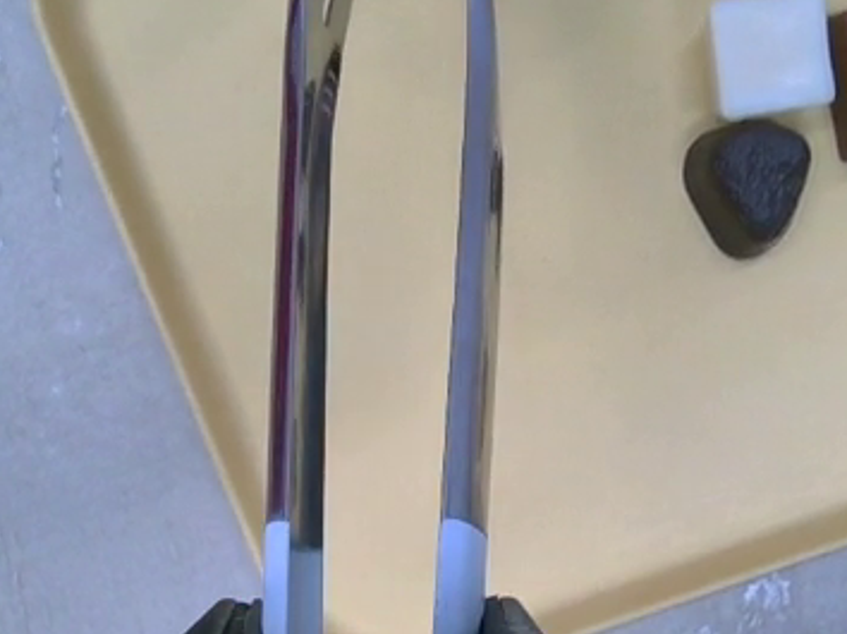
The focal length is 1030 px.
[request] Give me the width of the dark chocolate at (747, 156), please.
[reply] ~0.029m
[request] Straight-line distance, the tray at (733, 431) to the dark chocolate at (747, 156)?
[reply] ~0.072m
